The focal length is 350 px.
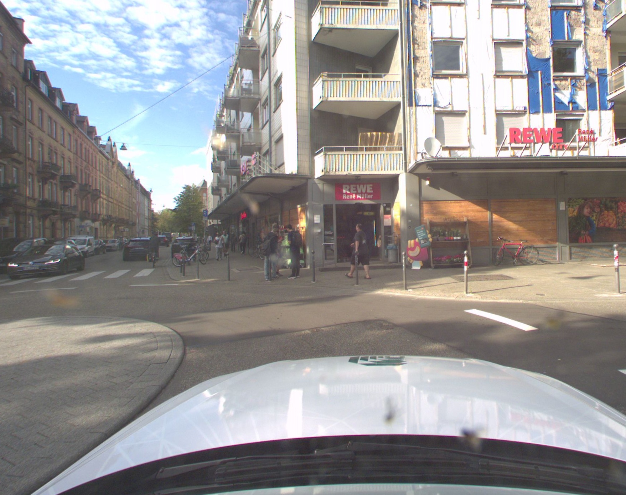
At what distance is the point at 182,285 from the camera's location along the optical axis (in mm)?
11767

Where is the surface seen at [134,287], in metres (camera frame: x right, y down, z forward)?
(-5.32, 1.18, 11.87)

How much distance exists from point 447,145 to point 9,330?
12445 mm

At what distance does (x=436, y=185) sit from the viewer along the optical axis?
1216cm

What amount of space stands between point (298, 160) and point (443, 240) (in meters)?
6.34

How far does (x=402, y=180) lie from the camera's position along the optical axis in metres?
12.4

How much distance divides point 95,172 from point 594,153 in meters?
65.9

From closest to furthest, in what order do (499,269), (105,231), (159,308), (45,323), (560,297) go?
(560,297) < (45,323) < (159,308) < (499,269) < (105,231)

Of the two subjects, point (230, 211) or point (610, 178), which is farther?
point (230, 211)

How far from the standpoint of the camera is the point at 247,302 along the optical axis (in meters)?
8.19

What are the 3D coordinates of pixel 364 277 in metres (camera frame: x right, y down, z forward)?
(1.68, 0.92, 10.70)

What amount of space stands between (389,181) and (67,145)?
47.2m

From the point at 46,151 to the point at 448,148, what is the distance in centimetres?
4210

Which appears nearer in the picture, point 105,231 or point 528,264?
point 528,264

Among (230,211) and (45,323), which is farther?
(230,211)

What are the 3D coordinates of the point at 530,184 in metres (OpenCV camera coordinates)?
(8.29, -2.35, 11.79)

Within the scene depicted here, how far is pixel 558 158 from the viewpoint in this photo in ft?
32.1

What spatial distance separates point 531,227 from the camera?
11.9m

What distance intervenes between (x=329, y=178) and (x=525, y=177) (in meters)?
7.57

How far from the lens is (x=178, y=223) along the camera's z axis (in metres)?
86.5

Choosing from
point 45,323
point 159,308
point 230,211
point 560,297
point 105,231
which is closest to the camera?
point 560,297

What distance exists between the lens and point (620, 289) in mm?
6683

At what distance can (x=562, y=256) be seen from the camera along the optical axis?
1178 cm
